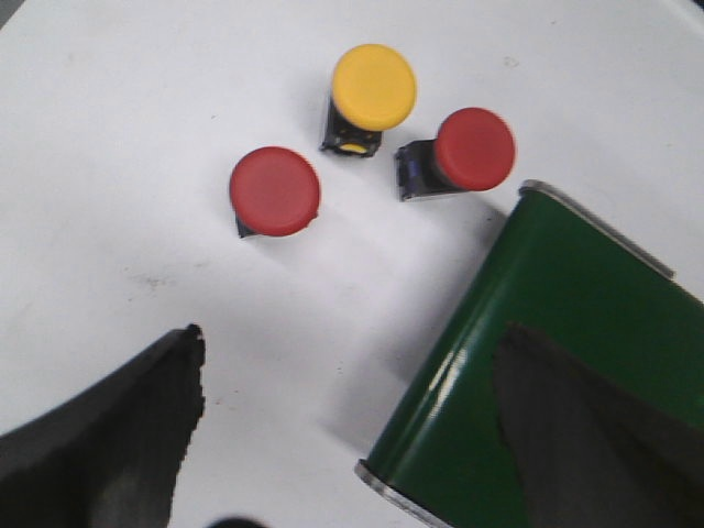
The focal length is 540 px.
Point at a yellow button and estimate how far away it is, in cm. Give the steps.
Location: (372, 77)
Endpoints: (374, 44), (374, 130)
Apparent span = 130 − 44 = 86 px
True span ≈ 3.8 cm
Depth = focal length × true span ÷ apparent span = 540 × 3.8 ÷ 86 = 23.9 cm
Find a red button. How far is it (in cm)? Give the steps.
Location: (275, 187)
Endpoints: (230, 191), (319, 191)
Apparent span = 319 − 230 = 89 px
True span ≈ 3.7 cm
Depth = focal length × true span ÷ apparent span = 540 × 3.7 ÷ 89 = 22.4 cm
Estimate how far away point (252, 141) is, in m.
0.301
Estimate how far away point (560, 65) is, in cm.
33.6
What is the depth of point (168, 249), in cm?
28.8
